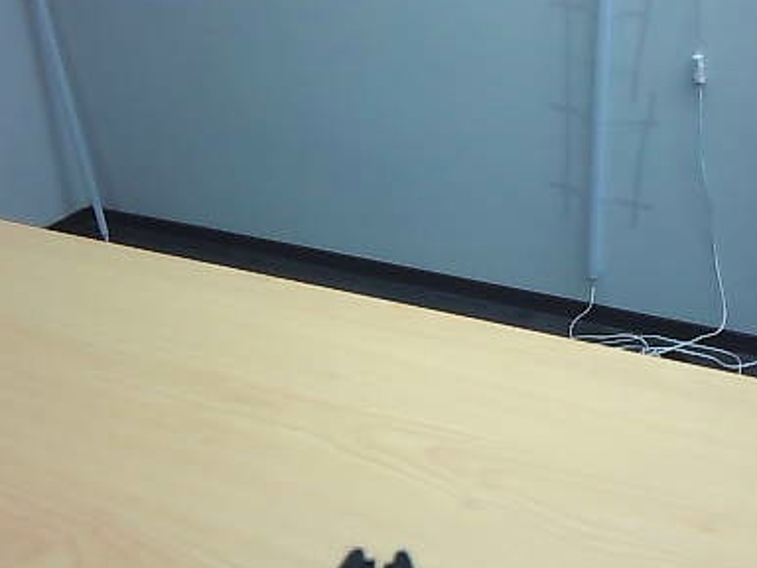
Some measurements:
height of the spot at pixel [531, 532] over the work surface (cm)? Approx. 0.0 cm
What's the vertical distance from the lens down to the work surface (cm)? Approx. 46.2 cm
